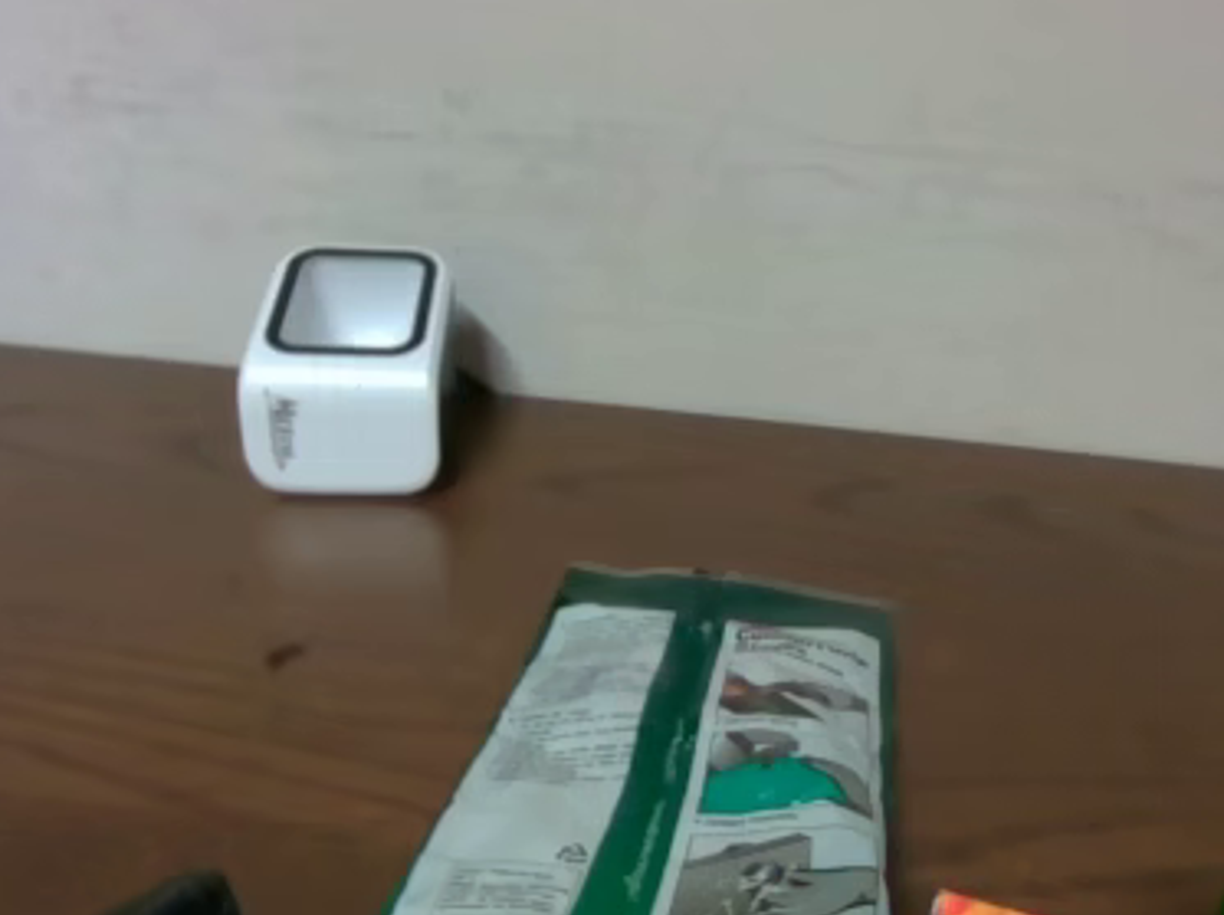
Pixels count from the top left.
If this photo were flipped upside down, would the white scanner near (342,372) appear above the packet near (661,854)?
no
After img = np.flipud(img), which side of the white scanner near (342,372) is the packet near (661,854) on, right or left?
right
Would a depth camera at this viewpoint give the white scanner near (342,372) a lesser depth reading than the packet near (661,854)?
no
Which is nearer the left edge of the frame, the packet near (661,854) or the white scanner near (342,372)?
the white scanner
